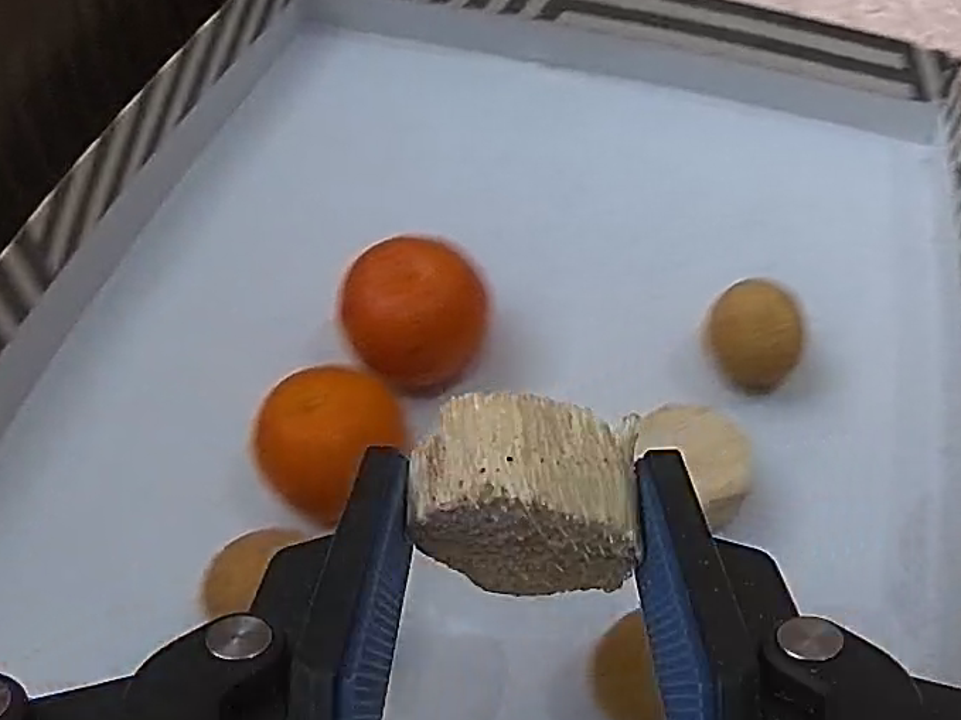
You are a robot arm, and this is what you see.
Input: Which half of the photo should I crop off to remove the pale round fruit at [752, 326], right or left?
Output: Right
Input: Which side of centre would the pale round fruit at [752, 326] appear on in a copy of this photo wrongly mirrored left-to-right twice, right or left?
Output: Right
